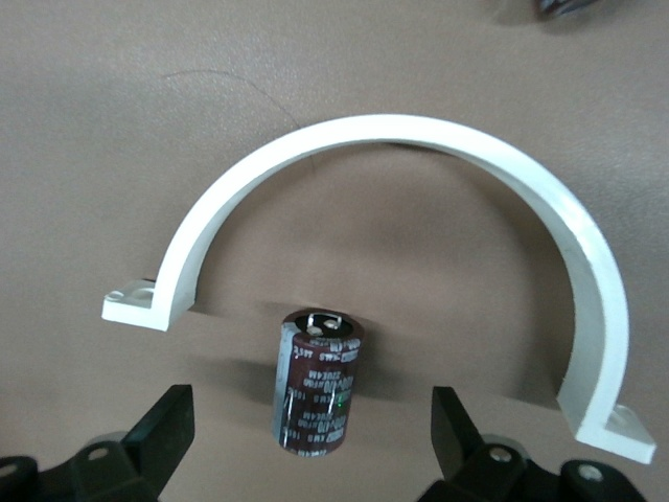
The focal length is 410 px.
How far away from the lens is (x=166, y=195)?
156 mm

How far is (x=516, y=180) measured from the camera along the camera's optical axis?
0.397 ft

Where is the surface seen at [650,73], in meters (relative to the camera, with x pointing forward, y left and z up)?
(0.131, -0.102, 0.059)

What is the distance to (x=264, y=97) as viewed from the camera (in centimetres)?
14.4

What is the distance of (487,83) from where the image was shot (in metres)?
0.14

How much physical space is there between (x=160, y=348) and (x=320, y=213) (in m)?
0.09

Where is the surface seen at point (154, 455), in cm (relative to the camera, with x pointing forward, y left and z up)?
(12.0, 5.5, -6.0)

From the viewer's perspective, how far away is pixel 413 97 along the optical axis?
0.456 ft

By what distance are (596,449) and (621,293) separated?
3.20 inches

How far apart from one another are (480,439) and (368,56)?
0.415ft

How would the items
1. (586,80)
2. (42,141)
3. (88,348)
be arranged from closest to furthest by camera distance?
(586,80) → (42,141) → (88,348)

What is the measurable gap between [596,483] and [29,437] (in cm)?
23.1

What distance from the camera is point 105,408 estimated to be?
0.18 m

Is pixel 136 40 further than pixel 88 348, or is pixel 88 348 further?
pixel 88 348

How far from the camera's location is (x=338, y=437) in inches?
5.83

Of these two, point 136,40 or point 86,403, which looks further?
point 86,403

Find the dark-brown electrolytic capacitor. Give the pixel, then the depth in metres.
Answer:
(316, 382), 0.138 metres

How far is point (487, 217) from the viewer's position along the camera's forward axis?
146mm
